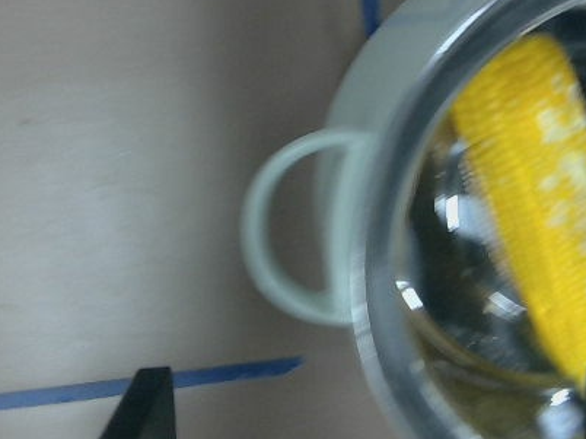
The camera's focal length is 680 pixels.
Q1. side-to-side offset of the corn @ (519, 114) from fingertips
(Unit: mm) Tell me briefly.
A1. Looks like 64 millimeters to the right.

Q2. Would the gripper still be short of the corn after advancing 180 millimeters in the direction it points? True or false?
A2. False.

Q3. Up or down, and how much, to bring the fingers in line with the corn in the wrist camera picture? (Unit: mm) Tell me briefly.
A3. Should be 55 millimeters up.

